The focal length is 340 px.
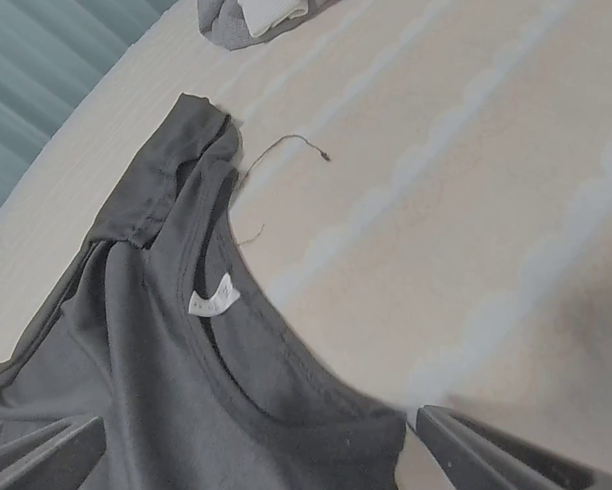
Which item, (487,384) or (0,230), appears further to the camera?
(0,230)

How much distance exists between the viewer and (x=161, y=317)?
0.631ft

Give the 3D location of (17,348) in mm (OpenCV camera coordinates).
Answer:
(-303, 113, 277)

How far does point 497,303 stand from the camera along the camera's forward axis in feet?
0.379

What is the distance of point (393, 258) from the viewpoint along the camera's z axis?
0.145 meters

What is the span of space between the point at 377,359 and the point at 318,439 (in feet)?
0.121

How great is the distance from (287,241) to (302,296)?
0.110 ft

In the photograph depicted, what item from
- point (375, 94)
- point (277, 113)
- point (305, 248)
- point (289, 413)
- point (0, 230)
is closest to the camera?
point (289, 413)

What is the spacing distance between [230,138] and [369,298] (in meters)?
0.163

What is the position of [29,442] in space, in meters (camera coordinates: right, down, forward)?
(-0.061, 0.046, 0.055)

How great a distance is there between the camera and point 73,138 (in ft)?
2.281

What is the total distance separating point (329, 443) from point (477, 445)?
58mm

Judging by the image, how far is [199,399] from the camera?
15.0 cm

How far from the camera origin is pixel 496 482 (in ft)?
0.198

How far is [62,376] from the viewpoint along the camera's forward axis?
22.3cm

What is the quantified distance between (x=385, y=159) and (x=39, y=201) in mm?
724

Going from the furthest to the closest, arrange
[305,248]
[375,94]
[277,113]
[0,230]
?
[0,230], [277,113], [375,94], [305,248]

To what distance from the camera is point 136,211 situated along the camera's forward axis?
9.91 inches

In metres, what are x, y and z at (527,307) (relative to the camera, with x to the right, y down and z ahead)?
(0.077, 0.021, 0.109)

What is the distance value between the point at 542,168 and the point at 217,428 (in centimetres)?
17.6

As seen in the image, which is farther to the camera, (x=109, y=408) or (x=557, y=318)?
(x=109, y=408)

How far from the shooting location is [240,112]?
27.3cm

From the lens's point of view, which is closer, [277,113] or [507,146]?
[507,146]
